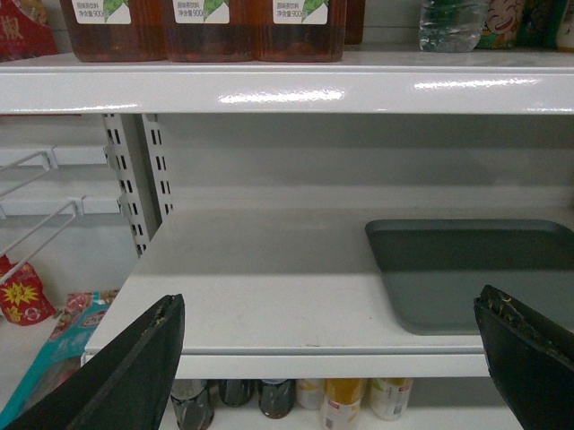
1. Please report the distance between the lens and point (72, 187). Tell me briefly.
Close to 0.648 m.
2. Please report the distance between the lens and point (109, 81). Tell me briefly.
Close to 0.248 m.
3. Please report the distance between the lens and point (98, 20). Tell me briefly.
Close to 0.262 m.
